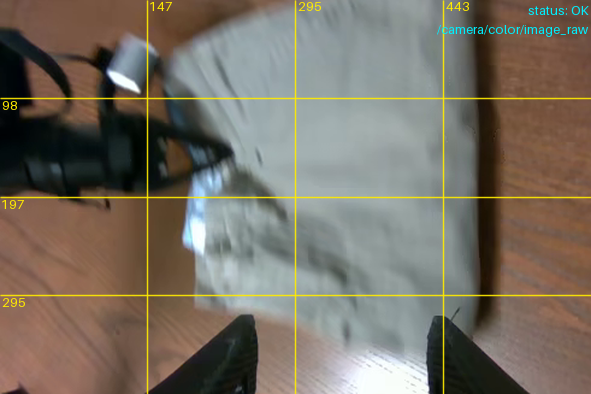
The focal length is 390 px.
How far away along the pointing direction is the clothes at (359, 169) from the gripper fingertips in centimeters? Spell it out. Twenty-three centimetres.
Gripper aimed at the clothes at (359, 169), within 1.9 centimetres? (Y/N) N.
